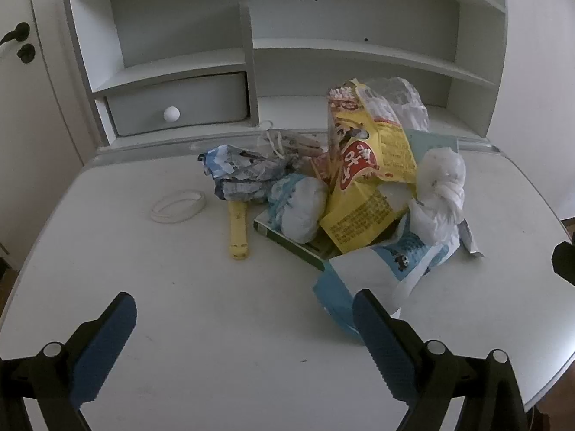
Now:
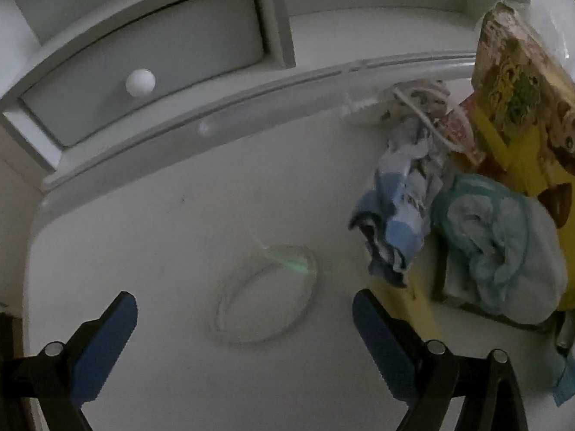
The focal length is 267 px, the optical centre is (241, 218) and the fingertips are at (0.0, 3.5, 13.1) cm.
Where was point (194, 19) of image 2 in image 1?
[209, 87]
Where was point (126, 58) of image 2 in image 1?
[169, 98]
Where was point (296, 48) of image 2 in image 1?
[260, 116]
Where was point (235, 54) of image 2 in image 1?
[227, 113]
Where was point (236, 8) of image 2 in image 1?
[231, 86]
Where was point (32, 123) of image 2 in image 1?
[106, 113]
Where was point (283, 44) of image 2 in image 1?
[253, 112]
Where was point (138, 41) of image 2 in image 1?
[177, 91]
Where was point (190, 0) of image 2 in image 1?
[210, 76]
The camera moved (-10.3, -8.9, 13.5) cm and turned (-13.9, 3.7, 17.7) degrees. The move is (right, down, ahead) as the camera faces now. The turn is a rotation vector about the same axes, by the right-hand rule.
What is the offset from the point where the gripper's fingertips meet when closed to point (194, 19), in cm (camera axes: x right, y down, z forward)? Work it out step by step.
Same point in image 1: (209, 87)
Lens distortion: too large to triangulate
Depth ≈ 16.3 cm
Right of the camera ≈ -3.7 cm
Down from the camera ≈ -15.6 cm
From the fingertips = (right, down, depth) - fingertips = (-3.7, -15.6, 16.3) - (0.0, 3.5, 13.1) = (-3.7, -19.1, 3.2) cm
Between the fingers? no
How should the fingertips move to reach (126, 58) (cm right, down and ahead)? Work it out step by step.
Same point in image 1: (169, 98)
Lens distortion: large, but it has little effect on this depth
With the camera's turn undone = (169, 98) rotated by (13.9, -3.7, -17.7) degrees = (88, 43)
Shift in x = 88 - 126 = -38 px
Pixels from centre = 88 - 241 = -153 px
Depth = (focal length · move right - pixels from centre · move ahead) / shift = (267 · (-10.3) - (-153) · 13.5) / (-38) = (-2750.1 - (-2065.5)) / (-38) = -684.6 / (-38) = 18.0 cm
Right of the camera ≈ -9.8 cm
Down from the camera ≈ -13.6 cm
From the fingertips = (right, down, depth) - fingertips = (-9.8, -13.6, 18.0) - (0.0, 3.5, 13.1) = (-9.8, -17.1, 4.9) cm
Between the fingers? no
